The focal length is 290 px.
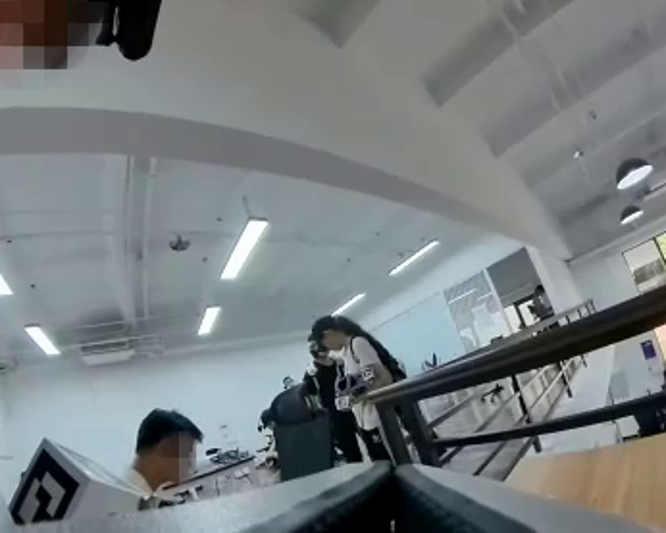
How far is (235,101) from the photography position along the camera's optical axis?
53.96 inches

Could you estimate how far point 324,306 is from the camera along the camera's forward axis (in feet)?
25.767

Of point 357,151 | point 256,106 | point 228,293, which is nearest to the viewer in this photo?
point 256,106

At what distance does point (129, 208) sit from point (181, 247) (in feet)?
2.617

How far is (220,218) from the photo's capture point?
4.248 meters

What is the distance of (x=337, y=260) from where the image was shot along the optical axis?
6.167m

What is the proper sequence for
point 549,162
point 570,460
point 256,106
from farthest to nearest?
1. point 549,162
2. point 256,106
3. point 570,460

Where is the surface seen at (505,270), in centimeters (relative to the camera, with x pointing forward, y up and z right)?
(544.9, 1.9, 357.9)

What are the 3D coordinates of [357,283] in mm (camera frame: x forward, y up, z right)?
(7102, -414, 580)

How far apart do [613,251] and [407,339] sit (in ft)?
17.701

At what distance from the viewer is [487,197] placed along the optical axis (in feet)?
9.480

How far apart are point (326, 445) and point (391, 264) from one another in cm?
594.2

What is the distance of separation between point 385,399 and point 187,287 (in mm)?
5362

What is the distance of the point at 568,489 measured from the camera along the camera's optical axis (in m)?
0.319

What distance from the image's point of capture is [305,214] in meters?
4.677

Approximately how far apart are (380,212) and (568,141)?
11.714 ft

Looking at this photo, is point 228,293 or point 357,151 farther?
point 228,293

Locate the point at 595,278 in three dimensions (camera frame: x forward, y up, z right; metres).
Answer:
(5.140, -0.018, 6.040)

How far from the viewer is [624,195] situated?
468.8cm

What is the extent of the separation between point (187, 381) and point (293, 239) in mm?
3971

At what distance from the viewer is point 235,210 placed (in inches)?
165.68

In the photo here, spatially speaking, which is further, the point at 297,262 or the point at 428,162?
the point at 297,262

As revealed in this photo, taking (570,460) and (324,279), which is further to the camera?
(324,279)
